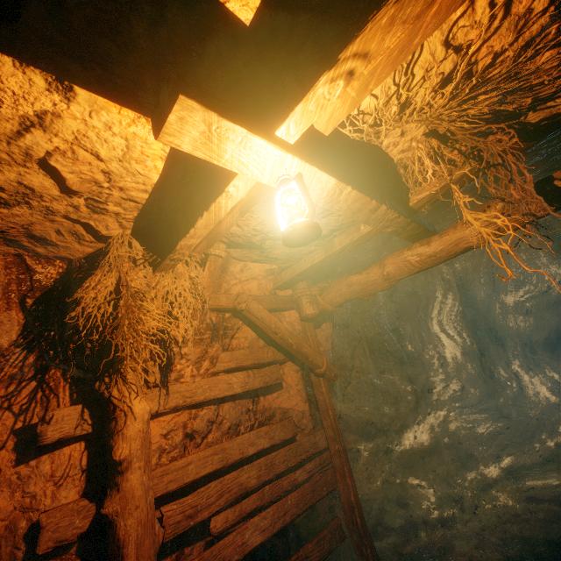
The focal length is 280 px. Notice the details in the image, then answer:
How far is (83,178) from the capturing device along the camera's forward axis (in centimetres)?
204

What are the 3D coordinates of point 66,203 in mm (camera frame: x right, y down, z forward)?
(-1659, -594, 2172)

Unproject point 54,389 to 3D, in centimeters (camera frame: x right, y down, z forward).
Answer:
(-205, 99, 255)

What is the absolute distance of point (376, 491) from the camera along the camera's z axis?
507 centimetres

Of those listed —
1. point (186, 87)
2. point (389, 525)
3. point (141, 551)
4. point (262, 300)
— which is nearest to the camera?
point (186, 87)

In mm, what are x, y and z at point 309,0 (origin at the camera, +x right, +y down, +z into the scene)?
(147, -1397, 1399)

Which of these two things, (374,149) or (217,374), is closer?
(374,149)

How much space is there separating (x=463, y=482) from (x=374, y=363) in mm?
2745

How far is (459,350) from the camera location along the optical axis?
10273 mm

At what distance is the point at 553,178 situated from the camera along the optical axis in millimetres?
2545

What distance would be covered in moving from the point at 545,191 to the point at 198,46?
10.1 ft

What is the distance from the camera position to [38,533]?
6.82 feet

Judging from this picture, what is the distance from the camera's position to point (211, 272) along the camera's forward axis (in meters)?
3.02

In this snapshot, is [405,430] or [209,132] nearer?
[209,132]

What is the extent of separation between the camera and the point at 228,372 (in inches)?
141

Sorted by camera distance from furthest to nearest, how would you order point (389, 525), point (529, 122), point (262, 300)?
point (389, 525) > point (262, 300) > point (529, 122)

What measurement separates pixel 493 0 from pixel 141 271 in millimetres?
3127

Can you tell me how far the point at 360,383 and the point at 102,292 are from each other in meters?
5.06

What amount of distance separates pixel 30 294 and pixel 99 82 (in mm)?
2123

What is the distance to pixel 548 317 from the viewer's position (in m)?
12.4

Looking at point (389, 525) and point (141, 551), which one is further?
point (389, 525)

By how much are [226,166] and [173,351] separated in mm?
2200

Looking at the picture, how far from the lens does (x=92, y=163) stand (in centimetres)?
194
